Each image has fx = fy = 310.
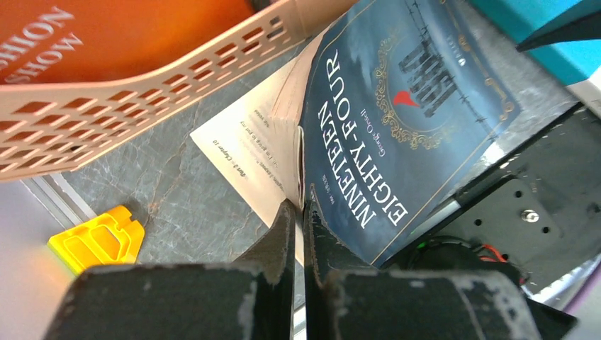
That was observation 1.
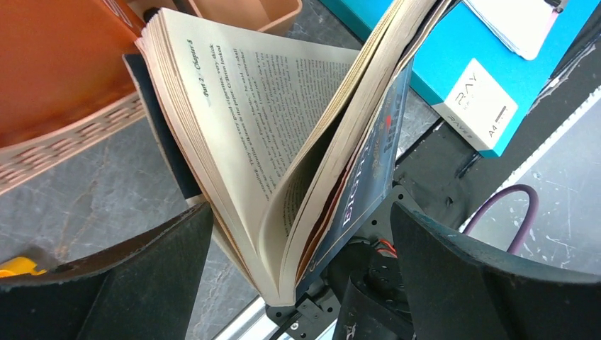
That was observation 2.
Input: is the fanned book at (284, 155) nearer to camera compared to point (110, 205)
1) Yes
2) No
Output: 1
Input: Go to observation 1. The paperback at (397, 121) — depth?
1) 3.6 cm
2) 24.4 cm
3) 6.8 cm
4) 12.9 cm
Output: 2
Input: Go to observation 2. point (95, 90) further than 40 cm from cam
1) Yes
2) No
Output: 2
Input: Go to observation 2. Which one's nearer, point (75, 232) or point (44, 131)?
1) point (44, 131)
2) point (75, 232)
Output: 1
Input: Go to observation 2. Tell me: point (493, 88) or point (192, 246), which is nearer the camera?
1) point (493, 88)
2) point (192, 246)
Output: 2
